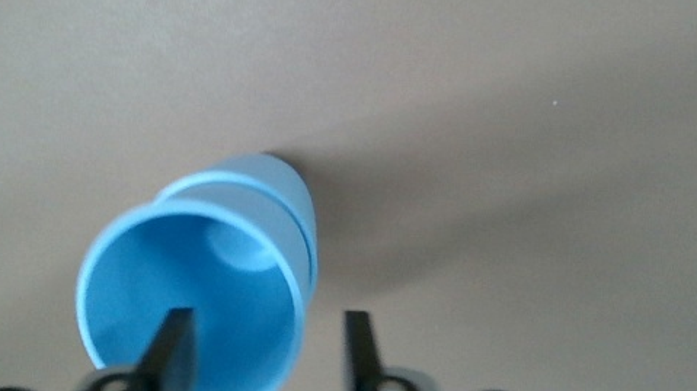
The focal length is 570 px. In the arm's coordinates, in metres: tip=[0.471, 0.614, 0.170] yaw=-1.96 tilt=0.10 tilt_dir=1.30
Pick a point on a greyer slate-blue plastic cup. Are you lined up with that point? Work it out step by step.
Greyer slate-blue plastic cup: at (278, 188)
Where the gripper would land: (297, 263)
Gap right in the image ~ -0.011 m
Gap up in the image ~ 0.025 m
Image right, in the arm's axes = (cos(yaw), sin(yaw)) = (cos(-1.96), sin(-1.96)) = (-0.379, -0.925)
Image up, in the arm's axes = (-sin(yaw), cos(yaw)) = (0.925, -0.379)
Move = gap right * image right + gap up * image up = -0.011 * (-0.379, -0.925) + 0.025 * (0.925, -0.379) = (0.027, 0.001) m
Target = tip + move = (0.471, 0.614) + (0.027, 0.001) = (0.498, 0.615) m
Length of the move = sqrt(0.027**2 + 0.001**2) = 0.027 m
Lined up (within 0.02 m)? 0.027 >= 0.02, so no
